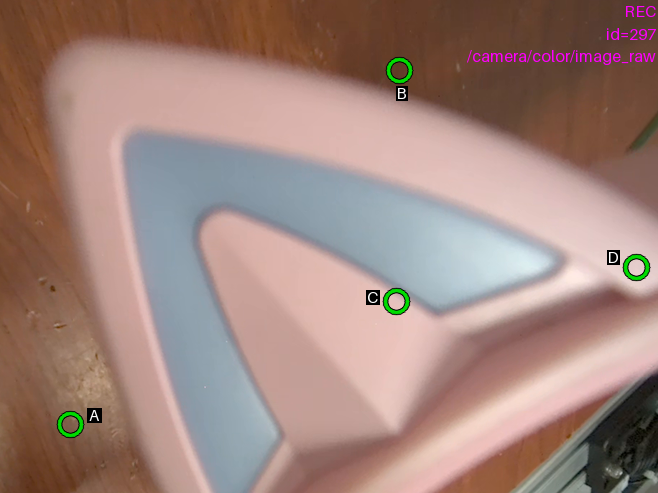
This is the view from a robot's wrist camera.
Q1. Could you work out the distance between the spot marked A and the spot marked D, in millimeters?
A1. 143

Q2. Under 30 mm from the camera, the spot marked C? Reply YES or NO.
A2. NO

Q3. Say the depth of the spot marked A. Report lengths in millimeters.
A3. 135

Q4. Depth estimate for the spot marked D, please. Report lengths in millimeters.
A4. 57

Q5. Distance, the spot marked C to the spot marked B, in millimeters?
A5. 163

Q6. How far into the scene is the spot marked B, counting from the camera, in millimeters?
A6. 203

